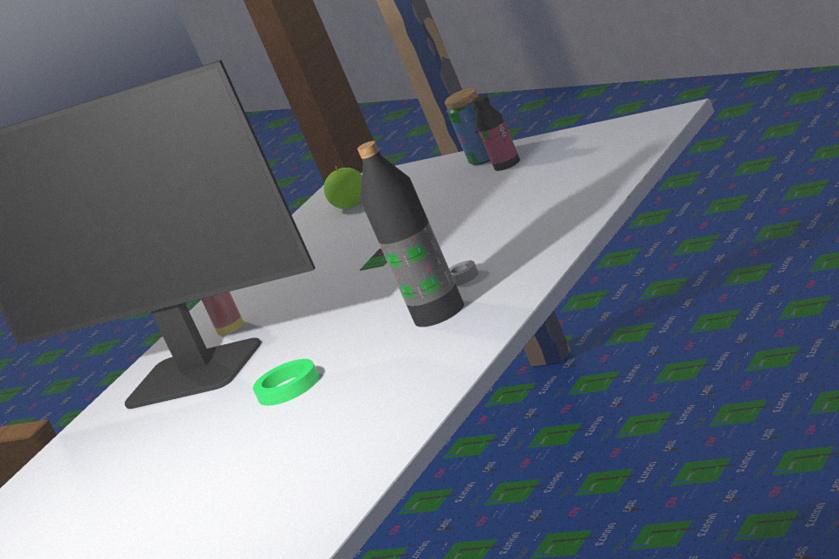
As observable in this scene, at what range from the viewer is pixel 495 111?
4164 mm

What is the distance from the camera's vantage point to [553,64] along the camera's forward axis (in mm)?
7737

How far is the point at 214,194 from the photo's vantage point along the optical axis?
11.946ft

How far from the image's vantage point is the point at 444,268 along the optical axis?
3.59 metres

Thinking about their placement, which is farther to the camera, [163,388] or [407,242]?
[163,388]

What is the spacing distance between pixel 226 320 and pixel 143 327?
3.26 m

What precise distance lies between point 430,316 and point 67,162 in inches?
26.31

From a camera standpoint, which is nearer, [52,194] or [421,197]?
[52,194]

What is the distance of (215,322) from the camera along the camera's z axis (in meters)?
3.96

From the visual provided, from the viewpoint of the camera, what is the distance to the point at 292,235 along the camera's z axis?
11.905ft

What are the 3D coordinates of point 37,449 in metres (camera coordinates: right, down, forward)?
(-0.868, 0.386, 5.032)

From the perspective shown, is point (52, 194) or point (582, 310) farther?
point (582, 310)

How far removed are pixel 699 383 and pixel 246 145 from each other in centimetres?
188.1

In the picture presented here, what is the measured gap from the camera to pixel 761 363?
5.11 metres

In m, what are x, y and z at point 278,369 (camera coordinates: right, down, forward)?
(-0.231, 0.147, 3.625)

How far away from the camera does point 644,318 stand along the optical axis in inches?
221.23

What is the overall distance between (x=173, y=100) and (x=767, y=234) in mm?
2581

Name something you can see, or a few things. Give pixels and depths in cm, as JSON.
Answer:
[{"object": "jar", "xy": [467, 125], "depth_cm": 424.1}]
